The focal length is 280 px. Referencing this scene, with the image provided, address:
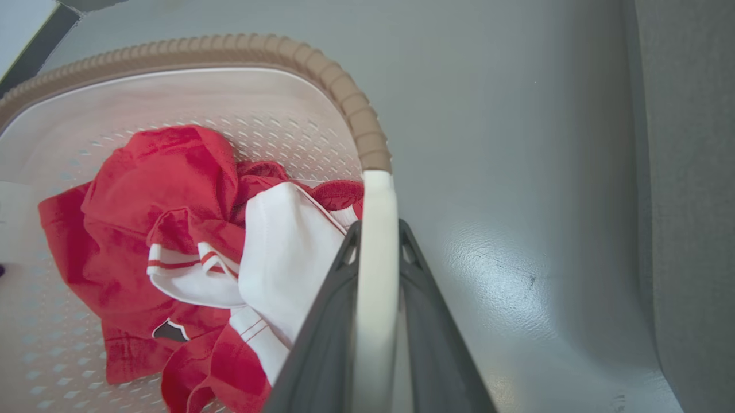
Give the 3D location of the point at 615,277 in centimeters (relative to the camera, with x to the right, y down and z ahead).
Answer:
(17.1, 4.9, 18.8)

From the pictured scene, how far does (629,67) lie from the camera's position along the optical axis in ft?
0.703

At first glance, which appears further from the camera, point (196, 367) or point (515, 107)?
point (515, 107)

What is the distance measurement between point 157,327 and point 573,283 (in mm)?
309

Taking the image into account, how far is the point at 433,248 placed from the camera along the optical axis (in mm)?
224

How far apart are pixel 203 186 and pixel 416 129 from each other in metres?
0.174

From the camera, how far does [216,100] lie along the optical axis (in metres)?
0.154

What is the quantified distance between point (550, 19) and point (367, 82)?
17.0 cm

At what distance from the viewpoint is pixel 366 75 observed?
27.9 centimetres

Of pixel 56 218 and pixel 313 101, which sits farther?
pixel 56 218

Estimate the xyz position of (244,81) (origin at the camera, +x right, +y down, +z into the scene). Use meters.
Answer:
(-0.059, -0.061, 0.136)

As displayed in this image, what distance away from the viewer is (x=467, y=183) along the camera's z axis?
229mm

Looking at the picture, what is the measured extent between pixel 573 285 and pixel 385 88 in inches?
8.85

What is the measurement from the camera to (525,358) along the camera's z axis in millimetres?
193

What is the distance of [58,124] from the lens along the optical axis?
0.171m

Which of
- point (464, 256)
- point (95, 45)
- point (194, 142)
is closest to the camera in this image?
point (194, 142)

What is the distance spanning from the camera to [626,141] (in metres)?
0.204

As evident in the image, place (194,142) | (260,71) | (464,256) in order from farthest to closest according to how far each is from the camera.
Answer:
(464,256), (194,142), (260,71)

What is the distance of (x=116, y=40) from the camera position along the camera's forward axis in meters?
0.420

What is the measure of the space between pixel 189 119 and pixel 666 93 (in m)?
0.341

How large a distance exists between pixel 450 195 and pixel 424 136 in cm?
5.8

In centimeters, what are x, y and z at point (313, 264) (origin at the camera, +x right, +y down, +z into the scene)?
(-3.3, 3.6, 17.5)

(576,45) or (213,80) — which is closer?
(213,80)
